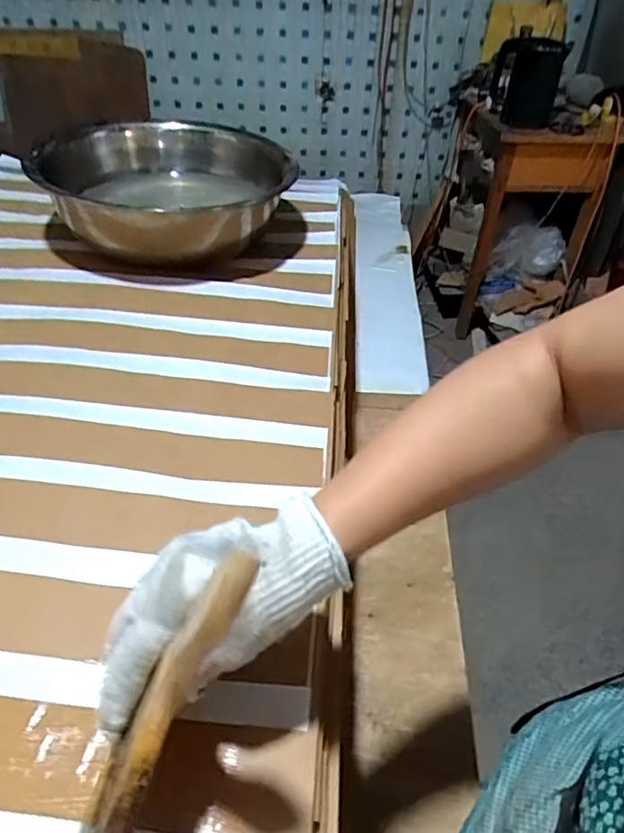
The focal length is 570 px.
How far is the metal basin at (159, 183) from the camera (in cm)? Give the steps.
Endpoints: (24, 173), (300, 173)
Physical span ≈ 42.8 cm
Apparent span = 300 - 24 = 276 px
Distance = focal length · physical span / apparent span = 570 · 42.8 / 276 = 88.4 cm
